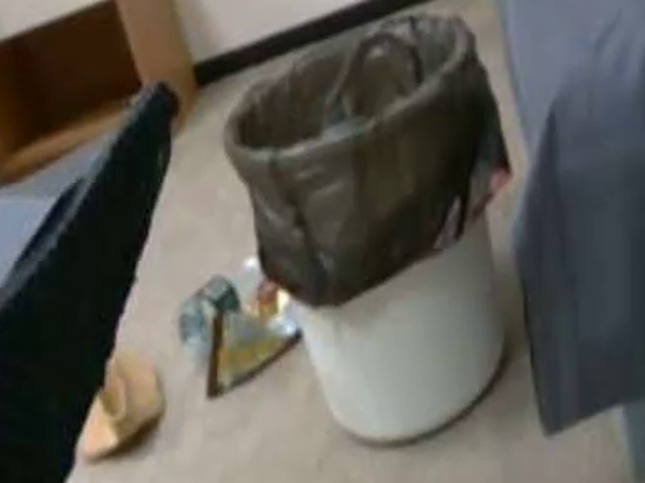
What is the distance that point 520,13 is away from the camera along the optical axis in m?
0.65

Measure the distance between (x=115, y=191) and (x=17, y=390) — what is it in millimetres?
26

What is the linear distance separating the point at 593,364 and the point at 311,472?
36.8 centimetres

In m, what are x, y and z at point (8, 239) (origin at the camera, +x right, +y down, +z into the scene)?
(-0.034, -0.001, 0.096)

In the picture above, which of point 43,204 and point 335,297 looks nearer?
point 43,204

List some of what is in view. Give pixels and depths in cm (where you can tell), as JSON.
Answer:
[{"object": "trash can", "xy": [378, 217], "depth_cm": 70.4}, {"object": "wooden side table", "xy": [54, 31]}]

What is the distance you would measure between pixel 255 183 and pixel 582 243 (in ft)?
1.06

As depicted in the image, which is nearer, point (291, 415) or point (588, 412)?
point (588, 412)

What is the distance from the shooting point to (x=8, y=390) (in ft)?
0.29

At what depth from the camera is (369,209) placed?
2.299 ft

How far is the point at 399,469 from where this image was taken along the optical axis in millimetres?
778

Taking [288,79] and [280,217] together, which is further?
[288,79]

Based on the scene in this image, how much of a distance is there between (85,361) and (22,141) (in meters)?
1.97

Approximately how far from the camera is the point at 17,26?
5.766 ft

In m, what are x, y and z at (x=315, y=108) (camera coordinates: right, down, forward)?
(-0.005, -0.113, 0.898)

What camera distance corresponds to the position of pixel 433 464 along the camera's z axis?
766 millimetres

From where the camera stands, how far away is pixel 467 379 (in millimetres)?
787

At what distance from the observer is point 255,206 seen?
76.1 cm
